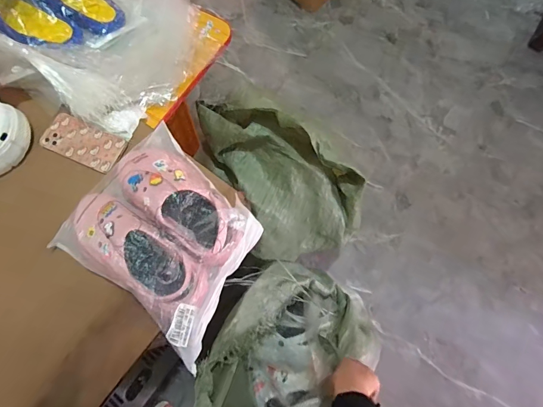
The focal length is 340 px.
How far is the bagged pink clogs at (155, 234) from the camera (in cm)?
57.1
